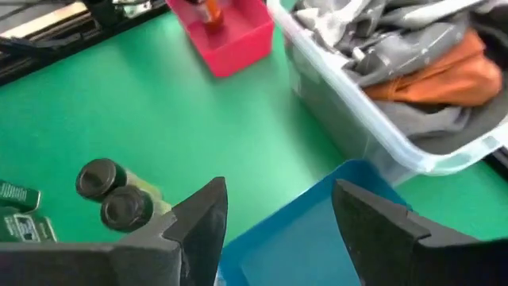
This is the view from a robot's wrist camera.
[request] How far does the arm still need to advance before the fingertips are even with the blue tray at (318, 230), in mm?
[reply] Projected onto the approach axis, the distance from the fingertips to the blue tray at (318, 230) comes to 155 mm.
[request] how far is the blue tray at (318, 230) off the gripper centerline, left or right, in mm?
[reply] To line the gripper up with the blue tray at (318, 230), it needs to move 63 mm right.
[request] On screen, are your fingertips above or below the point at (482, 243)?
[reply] In the picture, the fingertips are above the point at (482, 243).
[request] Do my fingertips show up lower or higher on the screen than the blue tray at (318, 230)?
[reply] The fingertips are higher in the picture.
